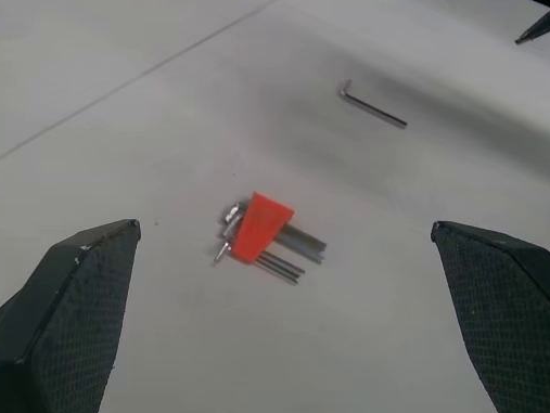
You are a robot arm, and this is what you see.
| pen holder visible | no |
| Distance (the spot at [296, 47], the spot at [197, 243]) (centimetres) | 24 |
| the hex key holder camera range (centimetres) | 25 |
